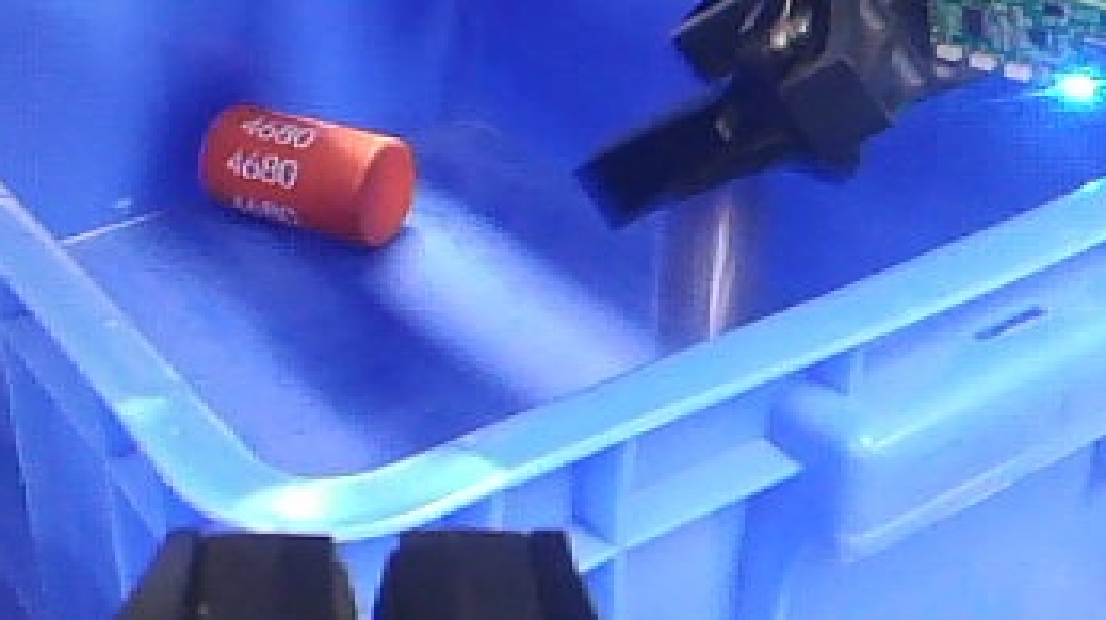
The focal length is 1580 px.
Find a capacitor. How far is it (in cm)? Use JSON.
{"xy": [308, 174], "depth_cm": 63.1}
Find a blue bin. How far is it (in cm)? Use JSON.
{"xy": [947, 372], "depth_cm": 29.0}
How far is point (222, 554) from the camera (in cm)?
10.7
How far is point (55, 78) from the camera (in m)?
0.617
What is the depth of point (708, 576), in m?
0.290
